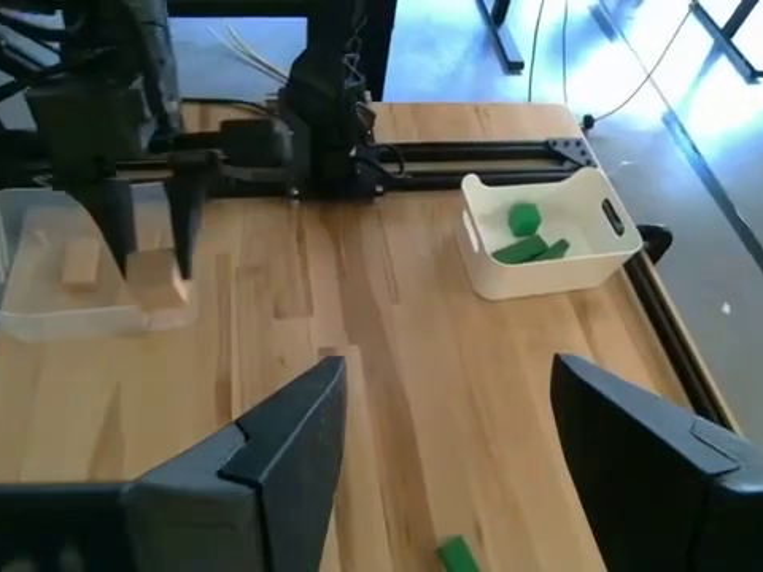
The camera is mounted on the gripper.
> After a 90-degree clockwise rotation of the image, is the plain tan cube located at (158, 286) positioned above or below the green block located at (453, 550)?
above
> Picture this frame reflected across its horizontal center line. On which side of the green block located at (453, 550), right or left, does the plain tan cube located at (158, 286) land?
left
